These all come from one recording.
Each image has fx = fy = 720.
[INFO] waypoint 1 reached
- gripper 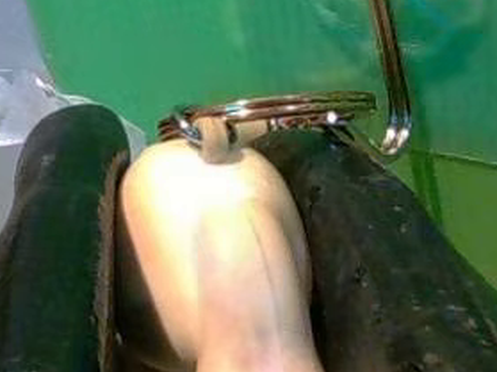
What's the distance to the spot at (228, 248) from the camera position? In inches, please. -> Roughly 2.9 inches
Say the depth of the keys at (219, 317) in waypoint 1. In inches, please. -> Roughly 2.8 inches
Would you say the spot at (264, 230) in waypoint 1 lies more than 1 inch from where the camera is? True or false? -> True
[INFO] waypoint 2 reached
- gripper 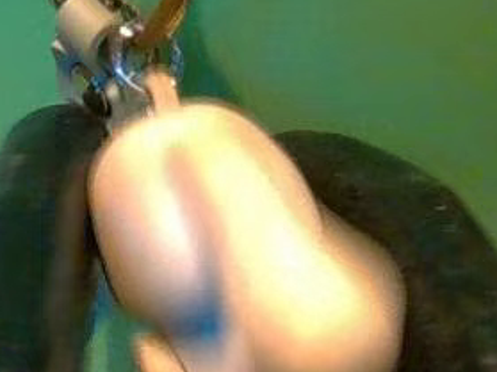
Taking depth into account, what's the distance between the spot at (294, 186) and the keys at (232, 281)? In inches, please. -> Roughly 0.5 inches
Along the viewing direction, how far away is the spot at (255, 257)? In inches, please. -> Roughly 2.8 inches
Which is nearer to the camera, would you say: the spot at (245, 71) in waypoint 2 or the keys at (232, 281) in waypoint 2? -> The keys at (232, 281) in waypoint 2
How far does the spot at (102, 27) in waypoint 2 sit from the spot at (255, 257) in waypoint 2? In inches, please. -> Roughly 1.5 inches
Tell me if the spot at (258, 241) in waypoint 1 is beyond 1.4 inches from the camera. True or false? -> True
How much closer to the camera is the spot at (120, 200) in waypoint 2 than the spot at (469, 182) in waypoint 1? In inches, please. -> 1.1 inches
